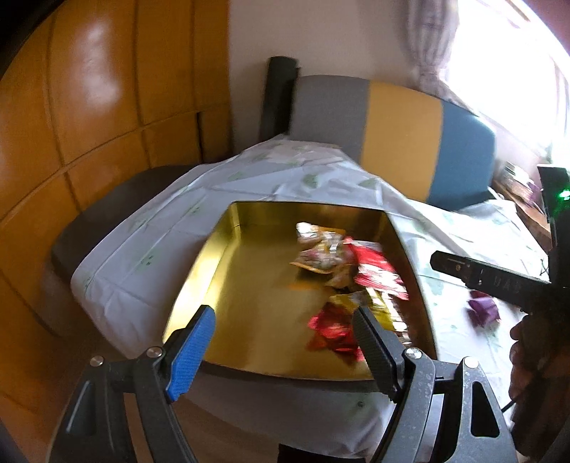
what depth is the gold tin tray at (249, 285) at
approx. 293 millimetres
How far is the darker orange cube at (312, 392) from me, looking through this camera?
This image doesn't seem to have a darker orange cube in it.
